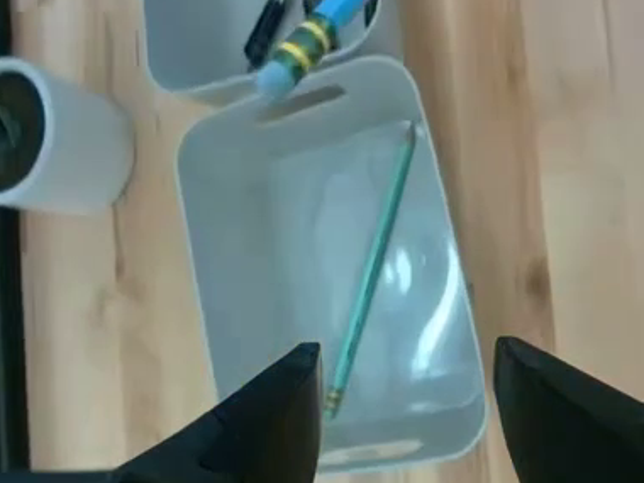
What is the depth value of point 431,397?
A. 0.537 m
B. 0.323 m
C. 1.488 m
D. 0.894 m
B.
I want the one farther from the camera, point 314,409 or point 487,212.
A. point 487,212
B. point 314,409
A.
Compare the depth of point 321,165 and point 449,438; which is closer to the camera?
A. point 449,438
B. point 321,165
A.
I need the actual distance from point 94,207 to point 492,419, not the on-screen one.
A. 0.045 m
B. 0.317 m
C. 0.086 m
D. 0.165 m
B.
